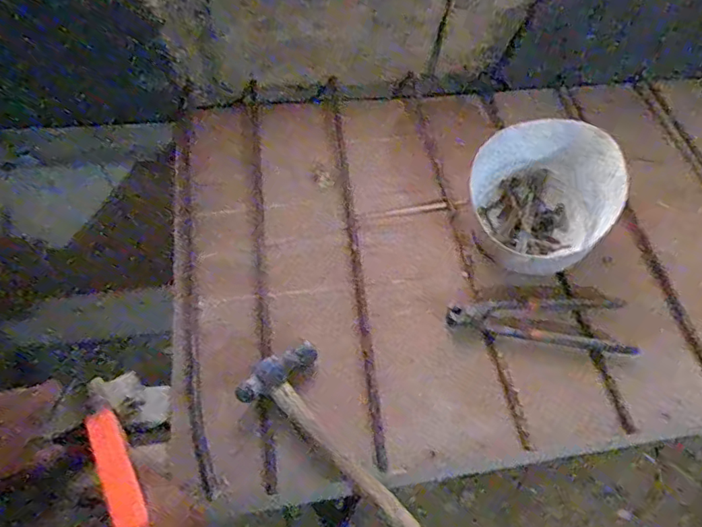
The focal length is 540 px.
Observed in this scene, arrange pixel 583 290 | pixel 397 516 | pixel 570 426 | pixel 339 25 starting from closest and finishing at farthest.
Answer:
1. pixel 397 516
2. pixel 570 426
3. pixel 583 290
4. pixel 339 25

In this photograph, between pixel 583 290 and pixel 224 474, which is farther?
pixel 583 290

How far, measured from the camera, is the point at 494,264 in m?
0.70

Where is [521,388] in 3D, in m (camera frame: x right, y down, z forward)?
(0.194, 0.142, 0.610)

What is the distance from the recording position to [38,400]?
0.52 m

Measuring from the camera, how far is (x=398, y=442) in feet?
1.90

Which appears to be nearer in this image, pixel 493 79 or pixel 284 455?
pixel 284 455

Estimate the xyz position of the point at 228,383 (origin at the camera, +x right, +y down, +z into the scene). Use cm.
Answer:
(-13.7, 13.4, 60.3)

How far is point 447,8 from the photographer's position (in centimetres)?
78.9

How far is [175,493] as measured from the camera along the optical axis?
21.52 inches

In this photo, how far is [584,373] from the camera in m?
0.63

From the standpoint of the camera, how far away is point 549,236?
711 mm

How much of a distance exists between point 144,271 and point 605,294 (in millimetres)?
564

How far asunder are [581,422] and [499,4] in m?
0.59

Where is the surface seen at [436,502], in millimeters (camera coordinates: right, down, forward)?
(87, 243, 546)

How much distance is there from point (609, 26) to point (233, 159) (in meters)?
0.61

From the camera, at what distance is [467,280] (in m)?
0.69

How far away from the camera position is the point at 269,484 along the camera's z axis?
550 millimetres

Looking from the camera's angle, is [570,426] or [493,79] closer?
[570,426]

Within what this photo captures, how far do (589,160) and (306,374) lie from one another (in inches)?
18.03

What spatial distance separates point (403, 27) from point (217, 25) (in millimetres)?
276

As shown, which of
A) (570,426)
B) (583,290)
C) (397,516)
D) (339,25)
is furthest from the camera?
(339,25)

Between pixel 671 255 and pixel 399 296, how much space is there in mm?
418
